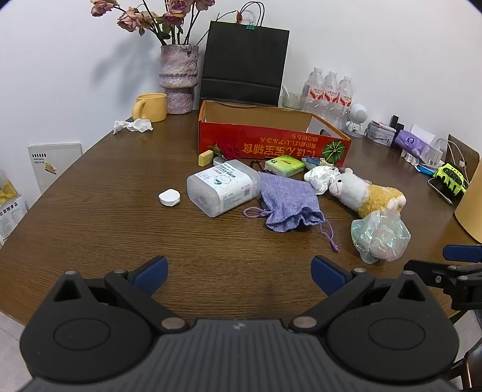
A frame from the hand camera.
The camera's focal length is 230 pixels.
1. what's the camera-frame offset from the yellow block at (x=205, y=157) to the plastic tub at (x=223, y=191) (left/right, up/down, forward/back)?
Right by 1.6 inches / down by 2.6 inches / back by 4.8 inches
2. To bring the yellow block at (x=205, y=157) to the pouch, is the motion to the right or to the left in the image?
Right
